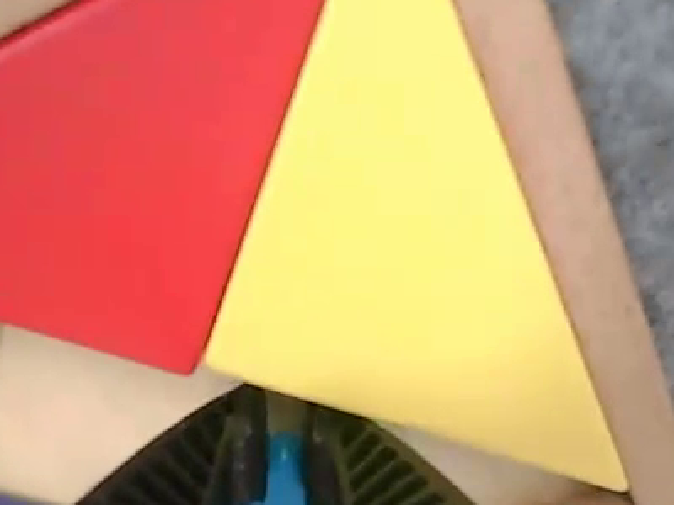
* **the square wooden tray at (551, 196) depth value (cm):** 12
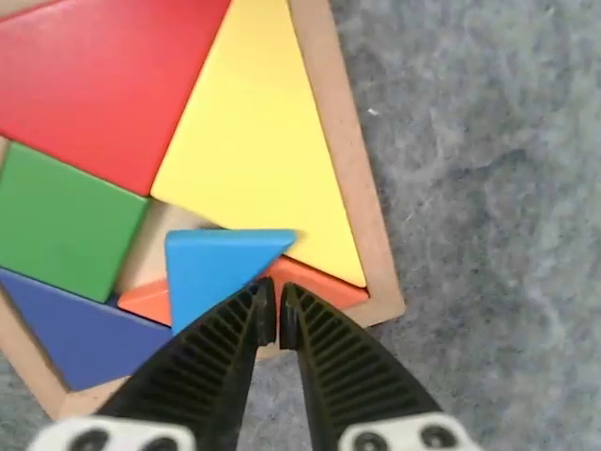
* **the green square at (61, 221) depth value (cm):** 13
